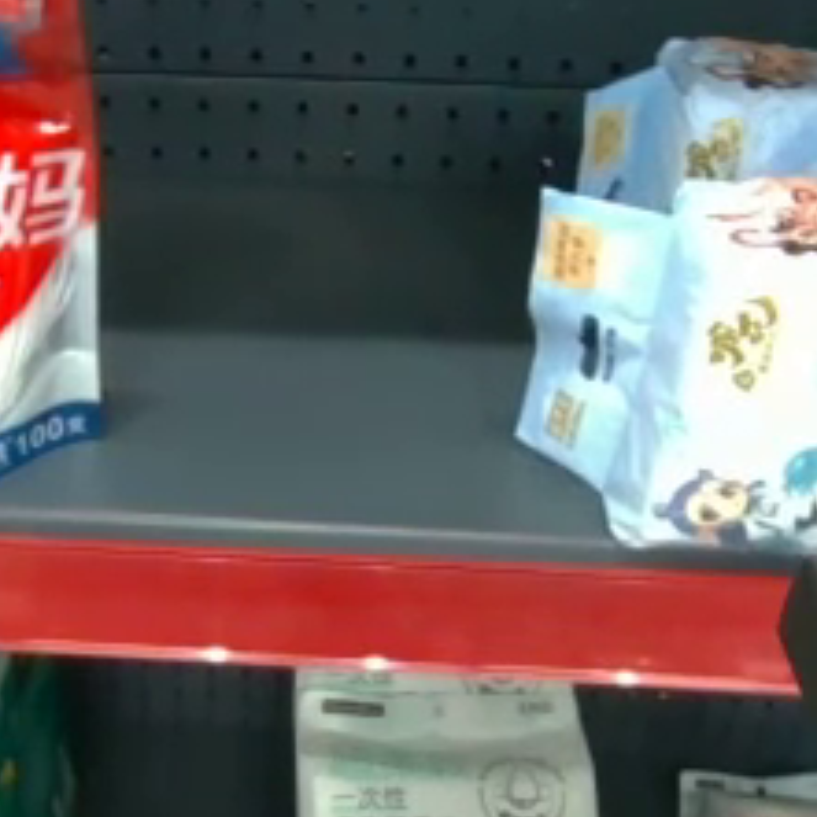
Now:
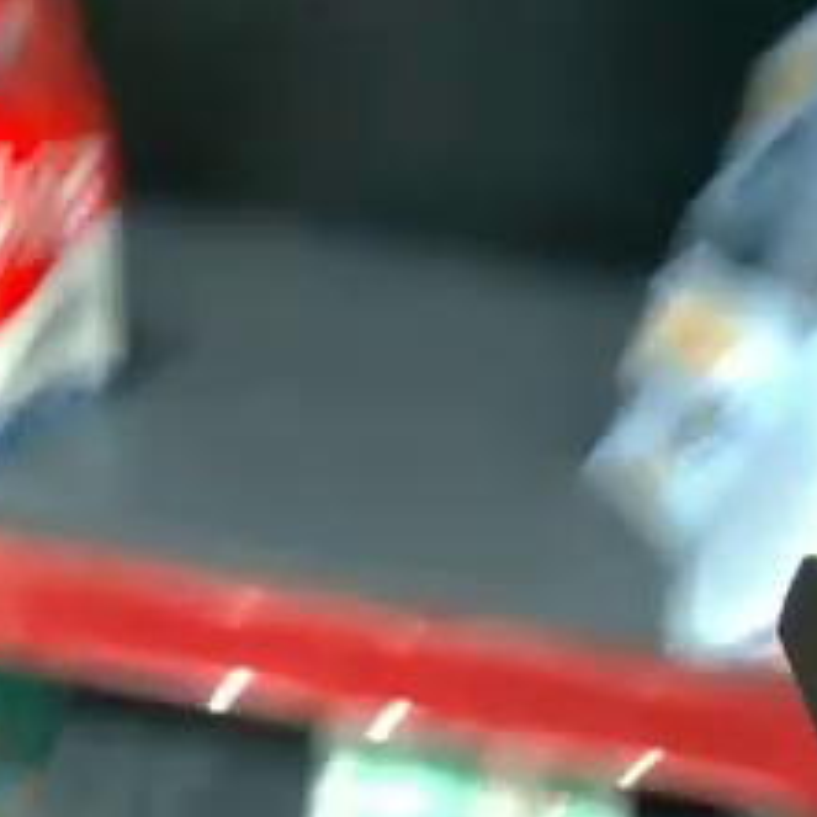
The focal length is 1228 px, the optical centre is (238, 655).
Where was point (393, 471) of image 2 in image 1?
[344, 460]
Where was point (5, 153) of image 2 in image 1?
[10, 160]
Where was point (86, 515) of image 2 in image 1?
[82, 507]
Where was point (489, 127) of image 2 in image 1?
[378, 265]
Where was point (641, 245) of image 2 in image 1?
[515, 321]
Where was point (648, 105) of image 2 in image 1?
[499, 240]
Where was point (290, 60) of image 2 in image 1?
[212, 238]
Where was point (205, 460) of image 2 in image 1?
[181, 466]
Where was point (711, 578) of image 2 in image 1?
[629, 481]
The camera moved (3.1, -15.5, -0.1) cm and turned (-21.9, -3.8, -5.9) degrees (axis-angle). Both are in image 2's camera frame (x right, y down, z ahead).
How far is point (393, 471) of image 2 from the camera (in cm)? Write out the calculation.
In image 1: (344, 460)
Lens distortion: small
Corrected for the turn = (344, 460) rotated by (21.9, 3.8, 5.9) degrees = (499, -65)
Shift in y = -65 − 471 = -536 px
Pixels from centre = -65 − 655 = -720 px
Depth = (focal length × move down − pixels from centre × move ahead) / shift = (1228 × (-15.5) − (-720) × (-0.1)) / (-536) = (-19034 − 72) / (-536) = -19106 / (-536) = 35.6 cm
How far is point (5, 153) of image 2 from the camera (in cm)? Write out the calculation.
In image 1: (10, 160)
Lens distortion: small
Corrected for the turn = (10, 160) rotated by (21.9, 3.8, 5.9) degrees = (136, -540)
Shift in y = -540 − 153 = -693 px
Pixels from centre = -540 − 655 = -1195 px
Depth = (focal length × move down − pixels from centre × move ahead) / shift = (1228 × (-15.5) − (-1195) × (-0.1)) / (-693) = (-19034 − 119.5) / (-693) = -19153.5 / (-693) = 27.6 cm
